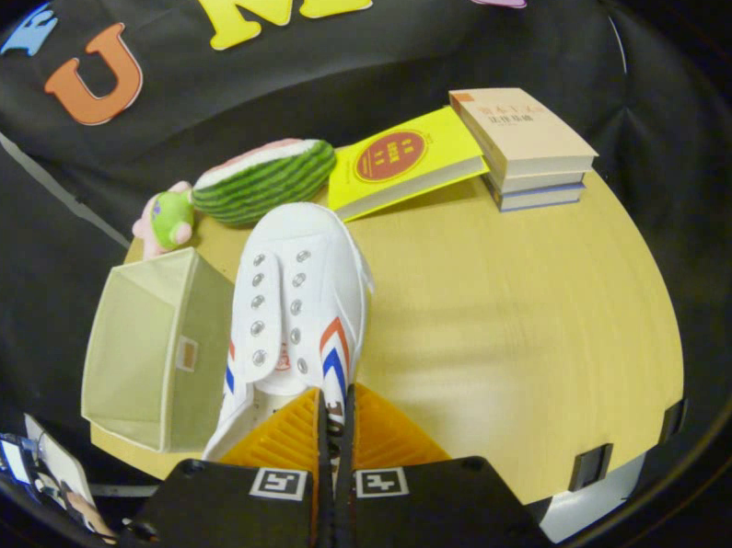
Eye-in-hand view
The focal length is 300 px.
Query: Does the gap between the lens and point 412,220 exceed 50 inches? (Y/N)
Result: N
Query: Depth reading at point 102,355? Tell me briefly.
Result: The camera is 11.1 inches from point 102,355.
Query: depth check: point 499,202 vs point 134,217, which is farther
Tell me briefly.
Result: It would be point 134,217.
Query: Estimate the real-world distance between point 461,428 and point 412,220. Tell me briefly.
Result: About 14.9 inches.
Query: I'd like the distance from the camera to point 124,269. Tell me briefly.
Result: That's 13.1 inches.
Query: Find the distance between point 212,321 and the camera. Tell me briefly.
Result: Point 212,321 sits about 12.8 inches away.
Query: distance camera point 461,428
Tell me briefly.
Result: 11.8 inches, roughly.
